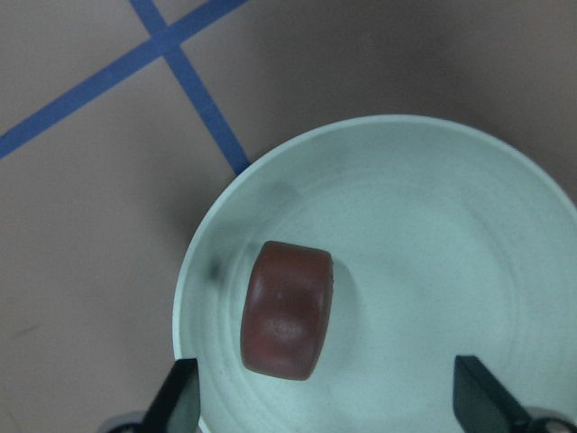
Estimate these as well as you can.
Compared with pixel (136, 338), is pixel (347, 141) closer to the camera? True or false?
True

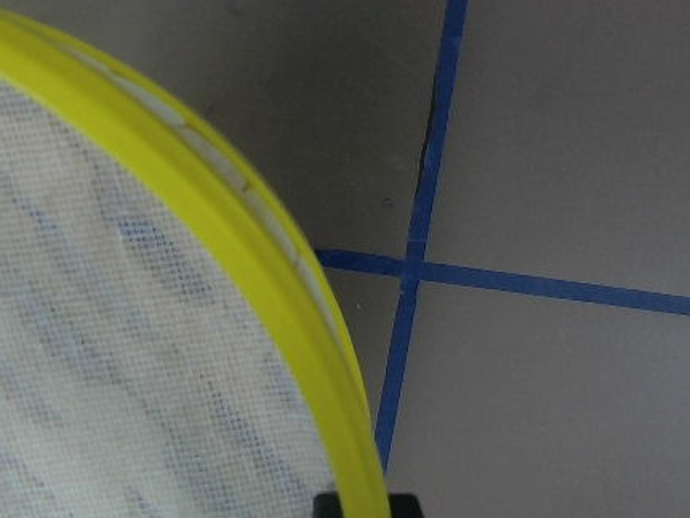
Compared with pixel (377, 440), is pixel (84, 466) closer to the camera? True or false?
True

